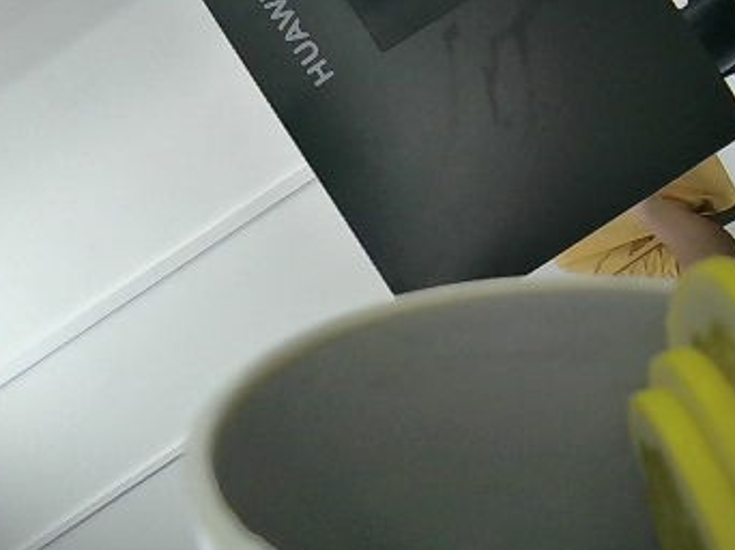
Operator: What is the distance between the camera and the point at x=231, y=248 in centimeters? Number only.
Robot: 268.9
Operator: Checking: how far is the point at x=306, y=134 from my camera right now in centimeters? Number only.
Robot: 80.5
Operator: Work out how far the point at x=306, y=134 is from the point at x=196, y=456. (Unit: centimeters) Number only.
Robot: 70.6
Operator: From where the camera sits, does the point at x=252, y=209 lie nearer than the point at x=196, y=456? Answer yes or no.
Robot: no
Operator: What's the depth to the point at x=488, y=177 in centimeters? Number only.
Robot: 78.0
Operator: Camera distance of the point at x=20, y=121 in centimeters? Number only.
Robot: 260.4
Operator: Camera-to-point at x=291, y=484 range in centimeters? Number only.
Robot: 13.4
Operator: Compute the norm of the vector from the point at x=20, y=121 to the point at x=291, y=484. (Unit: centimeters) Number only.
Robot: 264.3
